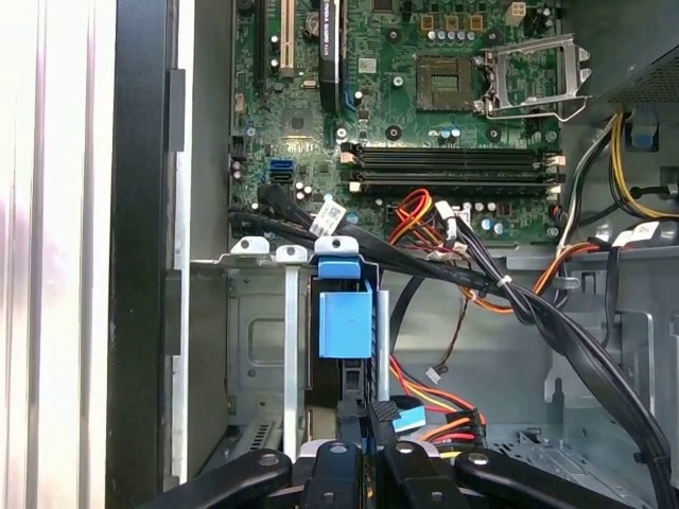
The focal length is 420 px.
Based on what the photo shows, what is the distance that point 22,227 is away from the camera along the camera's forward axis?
1.068ft

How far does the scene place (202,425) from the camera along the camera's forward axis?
241mm

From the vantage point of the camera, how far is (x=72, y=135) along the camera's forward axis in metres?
0.329

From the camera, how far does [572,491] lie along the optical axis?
0.091 m

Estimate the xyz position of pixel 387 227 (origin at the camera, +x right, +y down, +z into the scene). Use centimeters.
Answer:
(3.7, -2.3, 30.7)

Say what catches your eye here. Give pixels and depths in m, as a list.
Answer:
- plug (433, 375): 0.319 m

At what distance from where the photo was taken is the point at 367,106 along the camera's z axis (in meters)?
0.313

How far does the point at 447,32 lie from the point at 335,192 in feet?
0.487

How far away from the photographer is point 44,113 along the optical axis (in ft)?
1.078

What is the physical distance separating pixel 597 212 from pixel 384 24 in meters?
0.217

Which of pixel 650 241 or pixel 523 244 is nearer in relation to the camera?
pixel 650 241

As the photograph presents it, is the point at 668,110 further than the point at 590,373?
Yes

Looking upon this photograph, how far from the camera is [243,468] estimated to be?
0.102 metres

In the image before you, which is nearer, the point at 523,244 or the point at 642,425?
the point at 642,425

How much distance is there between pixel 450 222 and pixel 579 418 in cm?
17.5

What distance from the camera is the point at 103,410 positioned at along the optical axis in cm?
32.3

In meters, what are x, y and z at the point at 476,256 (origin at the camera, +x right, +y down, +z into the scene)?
(0.086, -0.002, 0.258)

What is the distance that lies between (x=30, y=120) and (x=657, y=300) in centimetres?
44.4
